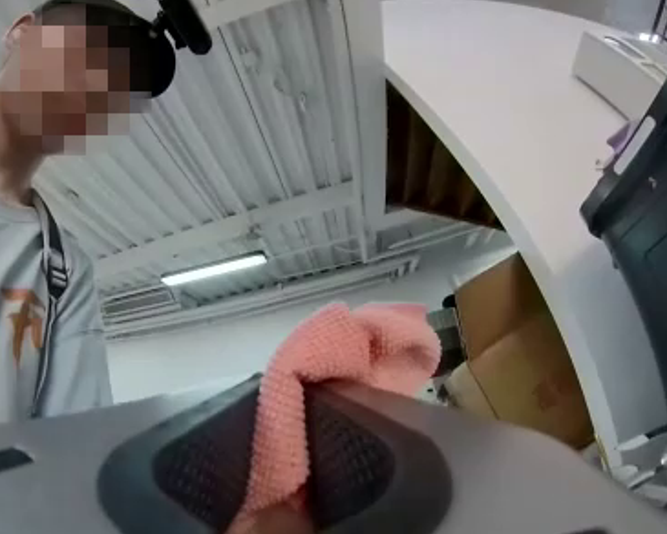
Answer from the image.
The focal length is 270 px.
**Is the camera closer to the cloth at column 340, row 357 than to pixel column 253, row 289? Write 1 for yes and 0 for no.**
1

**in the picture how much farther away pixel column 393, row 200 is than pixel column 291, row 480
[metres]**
roughly 2.47 m

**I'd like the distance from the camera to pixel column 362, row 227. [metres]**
roughly 2.73 m

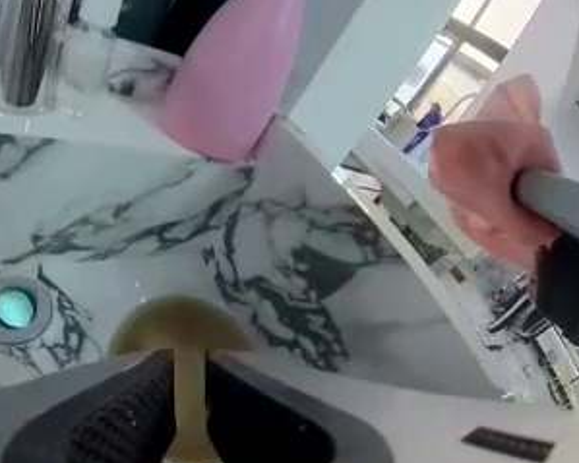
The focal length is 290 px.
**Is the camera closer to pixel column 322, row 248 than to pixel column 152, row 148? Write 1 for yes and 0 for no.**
0

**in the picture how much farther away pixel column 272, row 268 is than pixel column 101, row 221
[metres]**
roughly 0.06 m

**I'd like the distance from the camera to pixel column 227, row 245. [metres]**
roughly 0.29 m

